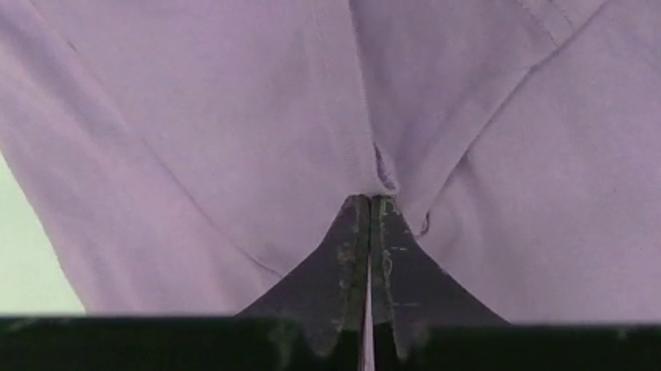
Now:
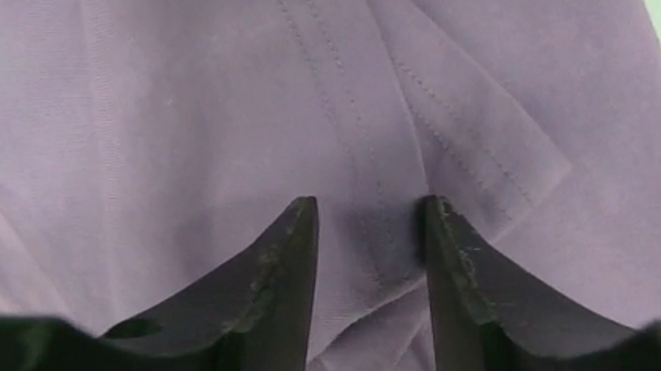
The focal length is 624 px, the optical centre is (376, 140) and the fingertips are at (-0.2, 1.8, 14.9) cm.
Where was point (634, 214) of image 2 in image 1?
out of view
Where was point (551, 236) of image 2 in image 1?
[590, 62]
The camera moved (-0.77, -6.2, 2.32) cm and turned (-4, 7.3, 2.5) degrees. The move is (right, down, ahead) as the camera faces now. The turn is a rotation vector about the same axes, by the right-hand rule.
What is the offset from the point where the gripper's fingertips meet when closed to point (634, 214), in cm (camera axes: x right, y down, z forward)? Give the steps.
Match in image 1: out of view, so can't triangulate
Estimated depth ≈ 15.3 cm
Right of the camera = (x - centre x) · depth / focal length = (634 - 376) · 15.3 / 624 = 6.3 cm
Down from the camera = (y - centre y) · depth / focal length = (214 - 140) · 15.3 / 624 = 1.8 cm
From the fingertips = (right, down, depth) - fingertips = (6.3, 1.8, 15.3) - (-0.2, 1.8, 14.9) = (6.5, 0.0, 0.4) cm
Between the fingers? no
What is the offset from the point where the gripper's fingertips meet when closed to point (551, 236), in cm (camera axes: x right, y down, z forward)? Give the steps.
Match in image 1: (590, 62)
Lens distortion: small
With the camera's turn undone = (590, 62) rotated by (4, -7.3, -2.5) degrees = (502, 13)
Shift in y = 13 - 236 = -223 px
Pixels from centre = 13 - 140 = -127 px
Depth = (focal length · move down - pixels from centre · move ahead) / shift = (624 · (-6.2) - (-127) · 2.32) / (-223) = (-3868.8 - (-294.64)) / (-223) = -3574.16 / (-223) = 16.0 cm
Right of the camera = (x - centre x) · depth / focal length = (551 - 376) · 16.0 / 624 = 4.5 cm
Down from the camera = (y - centre y) · depth / focal length = (236 - 140) · 16.0 / 624 = 2.5 cm
From the fingertips = (right, down, depth) - fingertips = (4.5, 2.5, 16.0) - (-0.2, 1.8, 14.9) = (4.7, 0.7, 1.1) cm
Between the fingers? maybe
